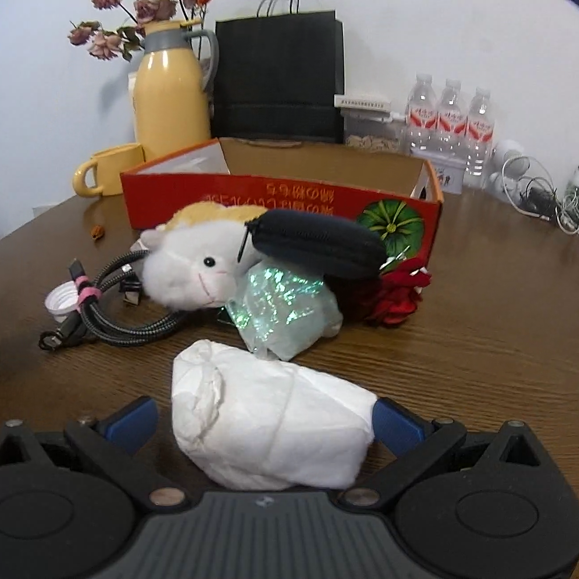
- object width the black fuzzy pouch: 2.8 cm.
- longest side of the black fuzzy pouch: 7.2 cm.
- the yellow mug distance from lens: 46.4 cm.
